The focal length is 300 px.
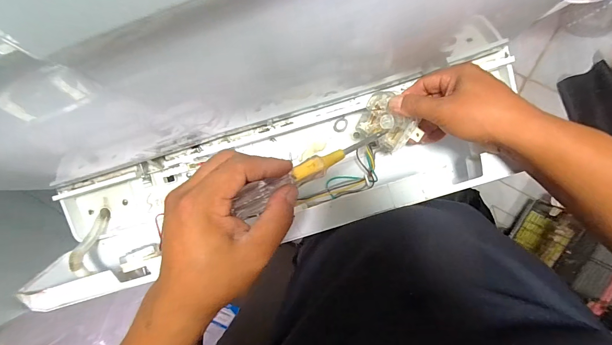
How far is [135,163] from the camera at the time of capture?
0.474 m

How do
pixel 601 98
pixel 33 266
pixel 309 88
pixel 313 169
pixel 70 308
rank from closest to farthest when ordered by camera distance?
pixel 313 169 → pixel 309 88 → pixel 70 308 → pixel 33 266 → pixel 601 98

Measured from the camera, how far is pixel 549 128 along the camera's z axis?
0.847 ft

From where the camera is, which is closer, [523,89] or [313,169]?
[313,169]

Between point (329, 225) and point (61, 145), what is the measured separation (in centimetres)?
46.9

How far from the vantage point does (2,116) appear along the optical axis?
0.397 m

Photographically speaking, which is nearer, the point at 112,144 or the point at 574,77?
the point at 112,144

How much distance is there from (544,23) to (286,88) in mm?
1063

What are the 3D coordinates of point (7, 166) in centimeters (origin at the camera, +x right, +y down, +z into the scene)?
(-41.0, -0.8, 41.3)

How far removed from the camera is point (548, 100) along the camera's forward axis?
44.31 inches

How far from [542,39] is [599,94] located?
0.872 feet

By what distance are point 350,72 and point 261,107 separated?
0.149 m

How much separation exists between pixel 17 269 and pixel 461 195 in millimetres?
957

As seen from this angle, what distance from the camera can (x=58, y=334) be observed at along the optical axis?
55.9cm

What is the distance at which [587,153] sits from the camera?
0.246 metres

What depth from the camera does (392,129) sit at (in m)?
0.366

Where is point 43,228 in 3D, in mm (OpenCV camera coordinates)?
(-634, 134, 727)

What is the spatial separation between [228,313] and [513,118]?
68.2cm

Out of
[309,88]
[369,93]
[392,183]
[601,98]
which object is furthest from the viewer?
[601,98]

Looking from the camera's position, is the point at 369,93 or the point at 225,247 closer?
the point at 225,247

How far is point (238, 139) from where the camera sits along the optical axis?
45.3cm

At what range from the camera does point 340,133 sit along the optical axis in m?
0.468

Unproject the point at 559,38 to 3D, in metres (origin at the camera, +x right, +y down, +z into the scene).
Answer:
(0.881, -0.465, 1.046)
